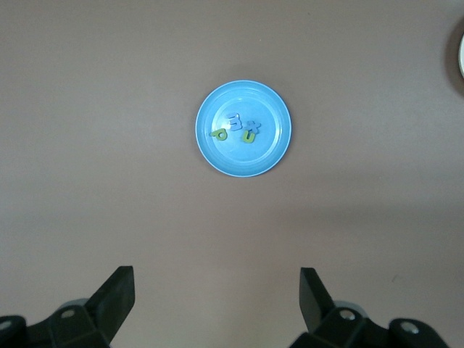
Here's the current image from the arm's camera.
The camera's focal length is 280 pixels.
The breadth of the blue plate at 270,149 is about 20.2 cm.
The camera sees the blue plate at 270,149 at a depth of 60.0 cm.
